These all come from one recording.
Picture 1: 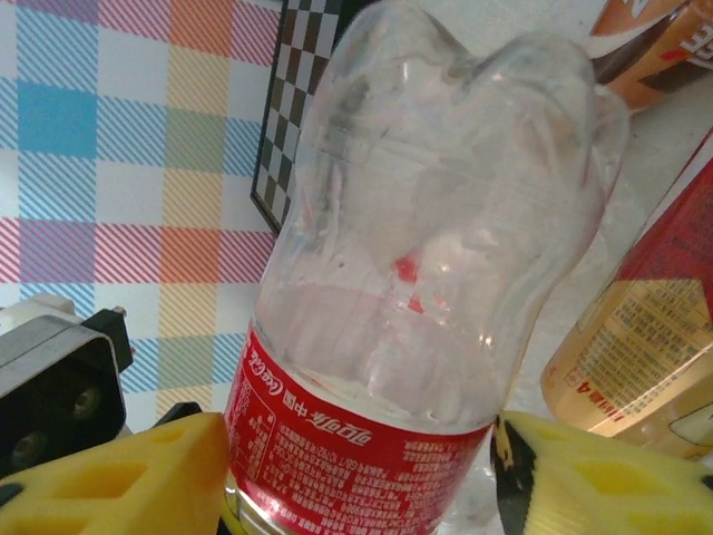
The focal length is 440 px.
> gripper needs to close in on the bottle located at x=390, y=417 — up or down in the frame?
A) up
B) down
A) up
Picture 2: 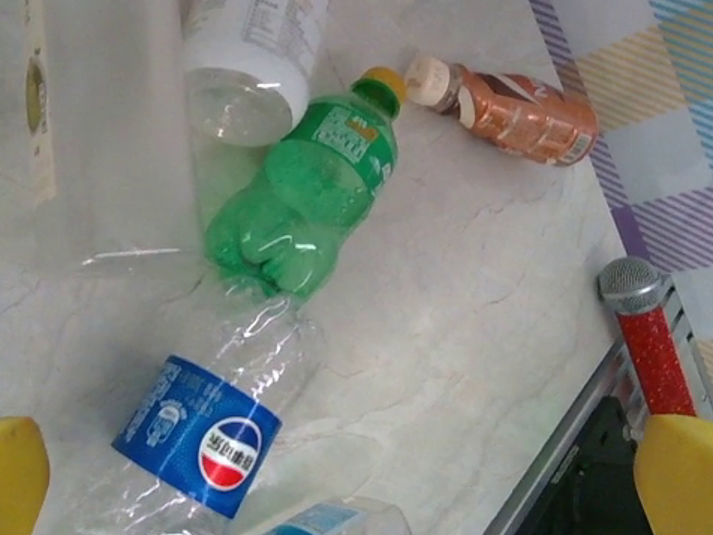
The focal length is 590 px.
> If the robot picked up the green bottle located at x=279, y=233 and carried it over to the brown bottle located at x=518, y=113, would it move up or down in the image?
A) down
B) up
B) up
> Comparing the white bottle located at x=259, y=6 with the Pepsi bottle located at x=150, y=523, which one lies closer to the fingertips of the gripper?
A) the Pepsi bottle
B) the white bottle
A) the Pepsi bottle
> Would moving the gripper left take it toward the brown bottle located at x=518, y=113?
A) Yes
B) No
B) No
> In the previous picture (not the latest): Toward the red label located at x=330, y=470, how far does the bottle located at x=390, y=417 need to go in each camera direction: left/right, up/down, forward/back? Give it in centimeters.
Left: 1.1 cm / down: 1.1 cm / forward: 0.3 cm.
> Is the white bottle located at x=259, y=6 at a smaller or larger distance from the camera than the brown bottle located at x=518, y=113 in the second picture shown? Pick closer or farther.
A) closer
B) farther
A) closer
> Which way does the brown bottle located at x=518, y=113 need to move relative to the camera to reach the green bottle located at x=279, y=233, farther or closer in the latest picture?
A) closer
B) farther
A) closer
